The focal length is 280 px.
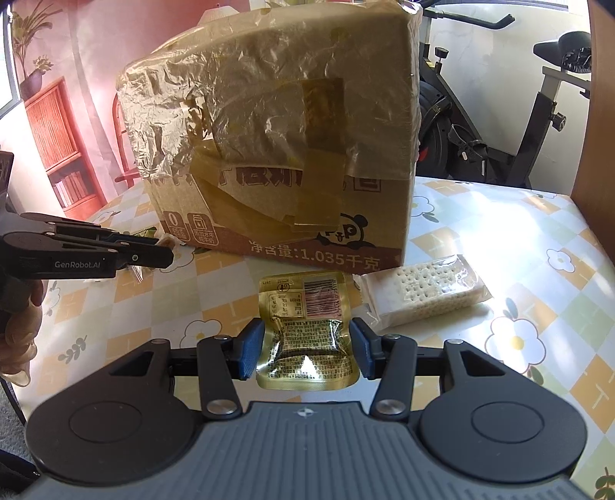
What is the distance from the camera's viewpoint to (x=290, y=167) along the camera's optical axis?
210mm

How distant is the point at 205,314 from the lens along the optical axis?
24.6cm

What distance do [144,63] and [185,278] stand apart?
0.23 meters

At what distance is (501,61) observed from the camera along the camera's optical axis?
2.510 ft

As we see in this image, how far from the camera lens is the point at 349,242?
23.8 centimetres

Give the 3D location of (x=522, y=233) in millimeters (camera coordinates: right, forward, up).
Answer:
(258, 271, 24)

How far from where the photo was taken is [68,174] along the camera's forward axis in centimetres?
72.2

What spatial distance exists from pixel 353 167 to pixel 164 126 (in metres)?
0.18

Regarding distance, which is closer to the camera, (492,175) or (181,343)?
(181,343)

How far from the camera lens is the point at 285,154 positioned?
0.672 feet

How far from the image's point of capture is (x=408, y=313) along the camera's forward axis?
19.7 centimetres

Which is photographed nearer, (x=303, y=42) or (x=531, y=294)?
(x=303, y=42)

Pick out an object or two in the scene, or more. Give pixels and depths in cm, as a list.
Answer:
- gold packet [308,327]: 14.6 cm

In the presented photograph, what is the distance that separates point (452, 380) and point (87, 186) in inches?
43.85

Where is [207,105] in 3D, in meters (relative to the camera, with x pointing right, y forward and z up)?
(-0.078, 0.199, 0.118)

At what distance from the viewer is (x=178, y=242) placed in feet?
1.12

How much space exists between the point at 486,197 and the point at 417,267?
0.22 metres

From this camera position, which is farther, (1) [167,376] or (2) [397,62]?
(2) [397,62]
